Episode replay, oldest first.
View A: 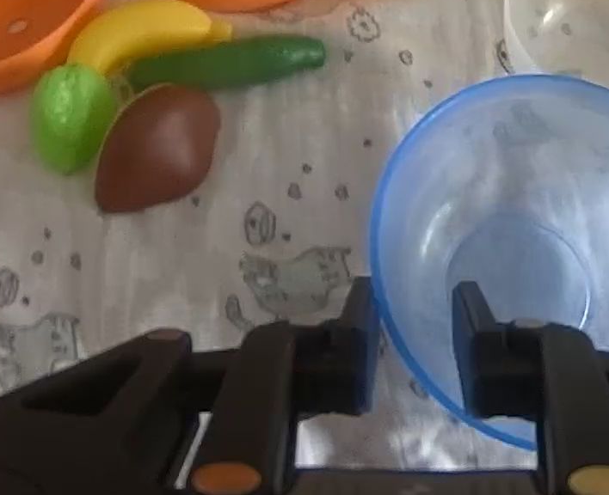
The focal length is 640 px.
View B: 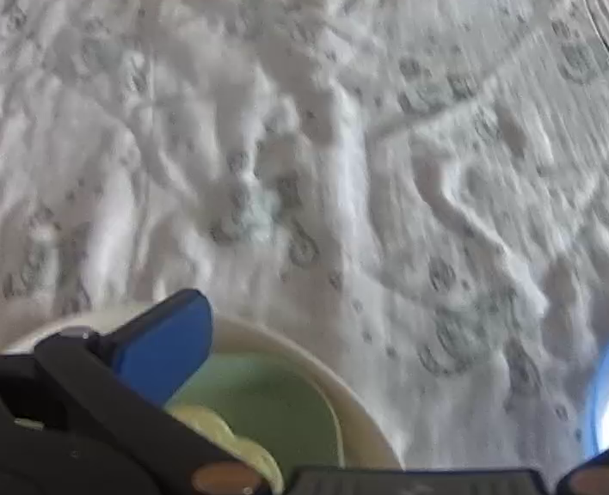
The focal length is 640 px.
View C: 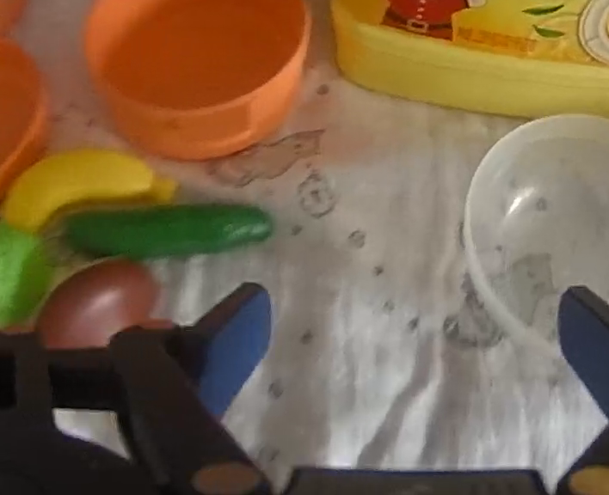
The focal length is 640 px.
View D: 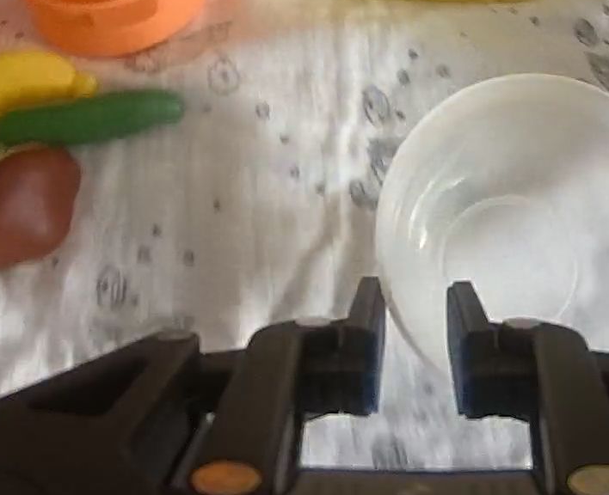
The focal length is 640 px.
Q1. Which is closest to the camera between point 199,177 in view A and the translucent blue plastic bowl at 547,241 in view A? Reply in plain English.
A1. In the depth comparison of point 199,177 in view A and the translucent blue plastic bowl at 547,241 in view A, the closer one is the translucent blue plastic bowl at 547,241 in view A.

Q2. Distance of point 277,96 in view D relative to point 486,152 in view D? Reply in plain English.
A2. A string stretched from point 486,152 in view D to point 277,96 in view D would measure 3.9 inches.

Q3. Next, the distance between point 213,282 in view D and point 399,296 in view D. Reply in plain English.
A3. Measured in 3D, the distance from point 213,282 in view D to point 399,296 in view D is 3.2 inches.

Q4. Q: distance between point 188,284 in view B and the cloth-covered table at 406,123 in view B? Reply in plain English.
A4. The 3D distance between point 188,284 in view B and the cloth-covered table at 406,123 in view B comes to 5.2 inches.

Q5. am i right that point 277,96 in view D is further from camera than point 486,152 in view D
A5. yes

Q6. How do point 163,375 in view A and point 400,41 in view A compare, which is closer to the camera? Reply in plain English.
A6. Of point 163,375 in view A and point 400,41 in view A, the camera is closer to point 163,375 in view A.

